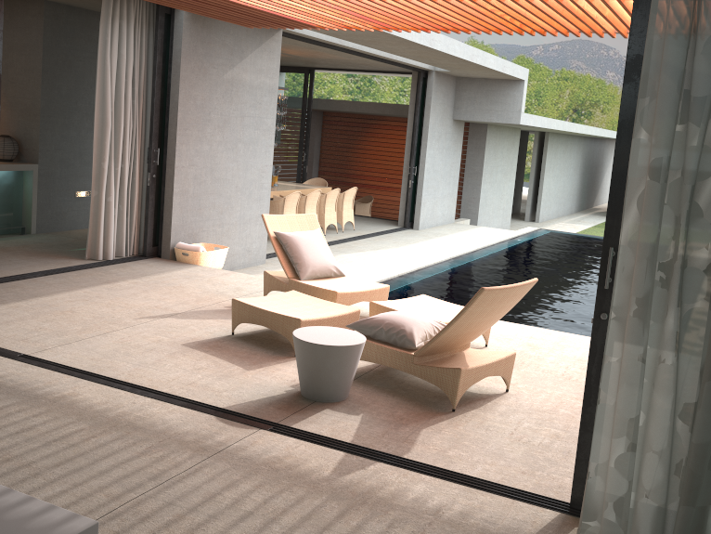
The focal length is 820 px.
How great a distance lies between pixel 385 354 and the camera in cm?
557

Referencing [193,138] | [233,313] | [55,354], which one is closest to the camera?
[55,354]

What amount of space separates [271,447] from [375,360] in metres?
1.41

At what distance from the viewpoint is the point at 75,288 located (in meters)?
7.71

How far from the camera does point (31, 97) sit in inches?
403

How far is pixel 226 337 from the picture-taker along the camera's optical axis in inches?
256

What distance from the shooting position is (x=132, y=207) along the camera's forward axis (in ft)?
30.9

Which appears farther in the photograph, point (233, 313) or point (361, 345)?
point (233, 313)

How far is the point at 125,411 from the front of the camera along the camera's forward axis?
4685 mm

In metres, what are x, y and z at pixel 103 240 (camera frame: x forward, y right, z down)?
(9.10, -2.82, -0.29)

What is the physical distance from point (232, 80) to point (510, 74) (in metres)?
7.59

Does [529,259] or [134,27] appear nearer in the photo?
[134,27]

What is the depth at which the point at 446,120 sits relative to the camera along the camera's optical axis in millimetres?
17611

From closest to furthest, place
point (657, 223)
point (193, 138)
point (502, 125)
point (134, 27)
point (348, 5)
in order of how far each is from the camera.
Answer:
point (657, 223) < point (348, 5) < point (134, 27) < point (193, 138) < point (502, 125)

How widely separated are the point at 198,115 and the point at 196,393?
207 inches

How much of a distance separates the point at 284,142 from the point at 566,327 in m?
11.1

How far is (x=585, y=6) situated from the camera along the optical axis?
639 centimetres

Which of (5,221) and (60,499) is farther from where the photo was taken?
(5,221)

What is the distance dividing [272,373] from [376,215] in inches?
756

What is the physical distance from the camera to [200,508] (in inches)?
143

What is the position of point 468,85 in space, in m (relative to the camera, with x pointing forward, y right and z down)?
(17.69, 2.44, -3.92)

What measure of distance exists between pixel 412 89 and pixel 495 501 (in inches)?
536

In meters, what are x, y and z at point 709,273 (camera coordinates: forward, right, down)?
(3.37, 1.43, 0.02)
